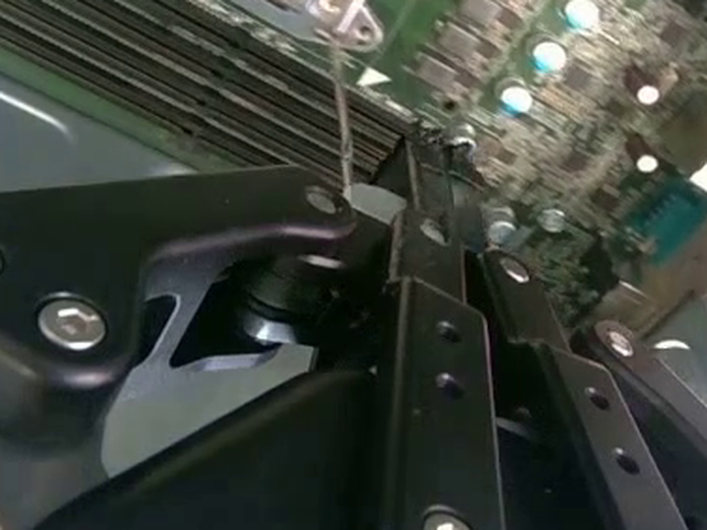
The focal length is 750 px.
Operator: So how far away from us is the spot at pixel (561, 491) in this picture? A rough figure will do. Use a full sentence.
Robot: The estimated depth of the spot at pixel (561, 491) from the camera is 83 mm.
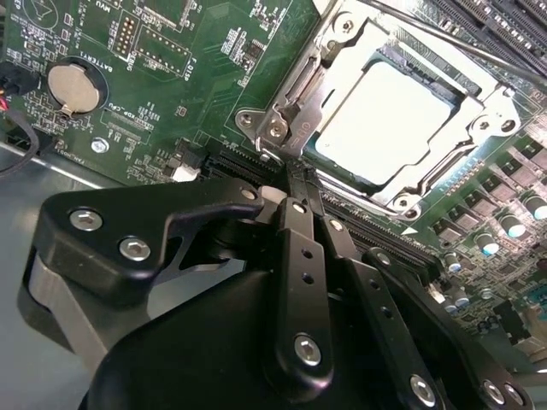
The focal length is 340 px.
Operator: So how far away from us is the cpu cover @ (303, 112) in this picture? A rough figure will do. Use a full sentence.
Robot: The estimated depth of the cpu cover @ (303, 112) from the camera is 134 mm.
